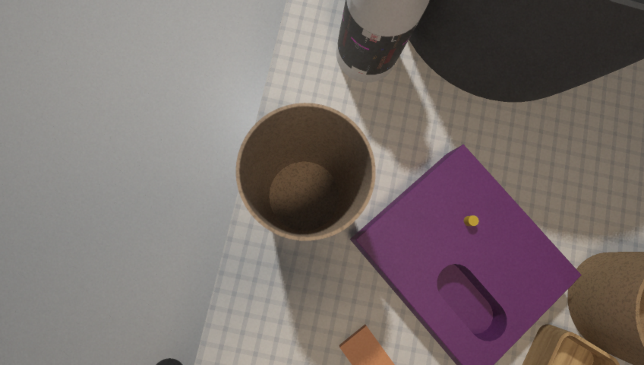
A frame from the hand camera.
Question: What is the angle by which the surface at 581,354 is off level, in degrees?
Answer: 0

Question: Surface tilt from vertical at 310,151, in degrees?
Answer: 4

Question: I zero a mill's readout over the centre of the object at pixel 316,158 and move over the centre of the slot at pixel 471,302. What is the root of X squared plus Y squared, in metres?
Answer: 0.144

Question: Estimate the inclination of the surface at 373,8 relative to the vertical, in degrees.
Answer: 29

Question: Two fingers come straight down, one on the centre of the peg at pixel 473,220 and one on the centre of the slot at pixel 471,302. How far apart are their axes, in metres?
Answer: 0.058

